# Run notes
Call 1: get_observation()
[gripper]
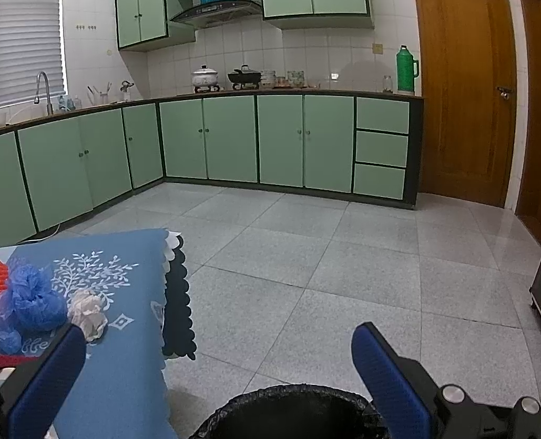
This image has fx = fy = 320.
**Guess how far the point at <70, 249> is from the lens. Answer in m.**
Approximately 0.51 m.

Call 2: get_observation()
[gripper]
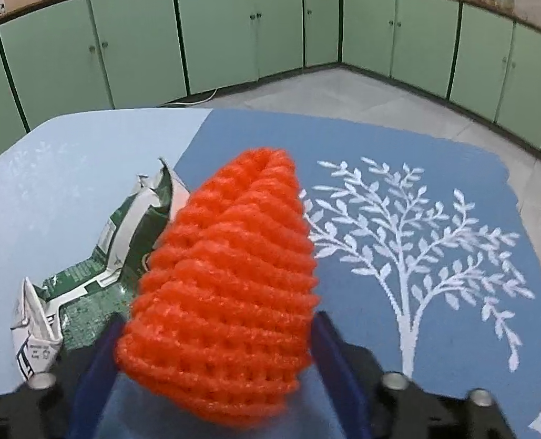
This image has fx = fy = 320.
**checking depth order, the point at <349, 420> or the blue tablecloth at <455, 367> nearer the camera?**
Pretty sure it's the point at <349, 420>.

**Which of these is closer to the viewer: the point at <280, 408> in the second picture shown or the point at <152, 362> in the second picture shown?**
The point at <152, 362> in the second picture shown is nearer the lens.

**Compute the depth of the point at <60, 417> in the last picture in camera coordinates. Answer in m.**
It's about 0.05 m away.

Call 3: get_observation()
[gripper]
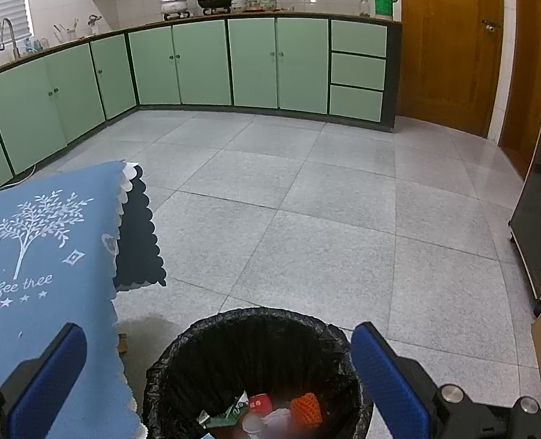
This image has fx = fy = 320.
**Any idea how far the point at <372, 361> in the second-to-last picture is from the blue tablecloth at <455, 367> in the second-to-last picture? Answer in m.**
I'd say 0.08 m.

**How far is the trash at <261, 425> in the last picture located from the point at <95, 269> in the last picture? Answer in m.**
Roughly 0.43 m.

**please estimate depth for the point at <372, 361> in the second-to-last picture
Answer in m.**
Maybe 0.09 m.

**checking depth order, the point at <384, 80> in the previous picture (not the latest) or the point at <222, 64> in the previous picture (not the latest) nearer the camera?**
That's the point at <222, 64> in the previous picture (not the latest).

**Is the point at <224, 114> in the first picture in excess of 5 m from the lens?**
No.

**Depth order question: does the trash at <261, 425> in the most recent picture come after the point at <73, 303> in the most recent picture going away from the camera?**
Yes.

